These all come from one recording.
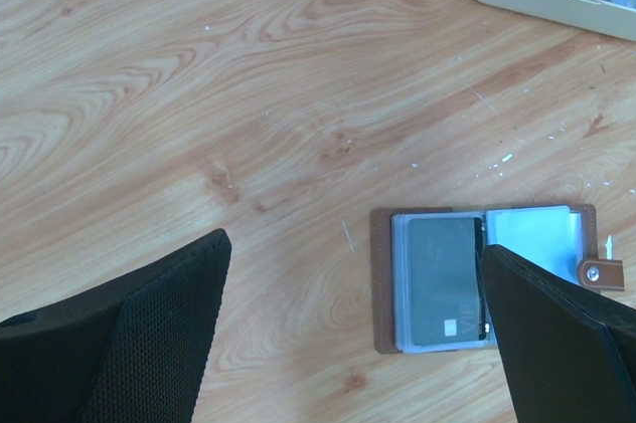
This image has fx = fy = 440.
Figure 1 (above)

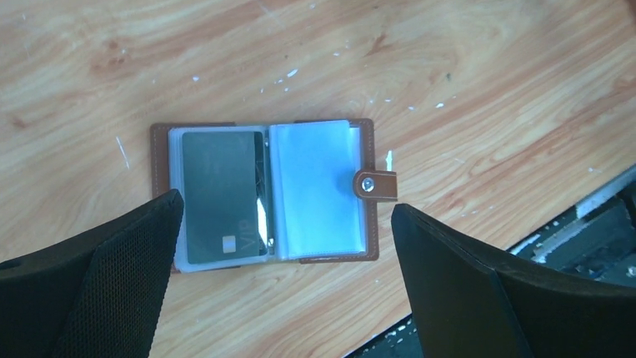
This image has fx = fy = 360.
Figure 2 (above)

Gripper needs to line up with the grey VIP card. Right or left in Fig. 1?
Right.

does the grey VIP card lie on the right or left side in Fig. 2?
Left.

